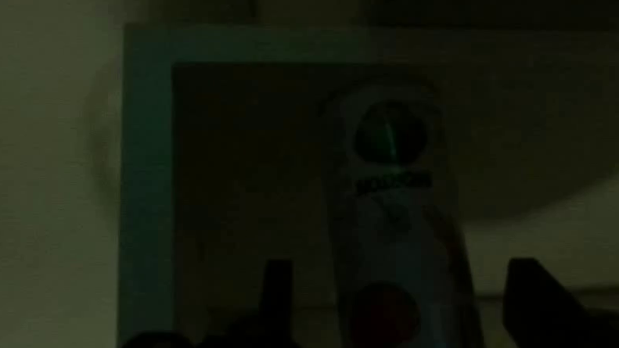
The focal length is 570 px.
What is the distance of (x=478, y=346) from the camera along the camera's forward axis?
0.498 ft

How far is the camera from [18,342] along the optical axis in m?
0.478

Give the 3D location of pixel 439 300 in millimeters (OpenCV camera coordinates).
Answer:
(34, 34, 151)

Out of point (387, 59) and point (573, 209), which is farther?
point (573, 209)

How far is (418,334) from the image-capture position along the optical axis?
0.147 m

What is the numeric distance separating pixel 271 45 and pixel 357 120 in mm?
33

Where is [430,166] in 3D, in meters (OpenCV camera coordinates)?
(0.035, -0.002, 0.169)

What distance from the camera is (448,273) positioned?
6.15 inches

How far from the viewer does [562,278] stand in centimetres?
50.5

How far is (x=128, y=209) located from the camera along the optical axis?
0.143 meters

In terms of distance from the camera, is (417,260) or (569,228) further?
(569,228)

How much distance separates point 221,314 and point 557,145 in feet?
1.032

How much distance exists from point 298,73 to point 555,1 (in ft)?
0.257

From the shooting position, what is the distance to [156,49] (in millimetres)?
162

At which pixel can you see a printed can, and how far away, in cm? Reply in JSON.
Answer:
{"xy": [398, 242], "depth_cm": 15.7}

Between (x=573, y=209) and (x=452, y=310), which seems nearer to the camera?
(x=452, y=310)

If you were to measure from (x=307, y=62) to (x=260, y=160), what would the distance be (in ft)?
0.203

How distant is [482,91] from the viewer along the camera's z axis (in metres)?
0.196
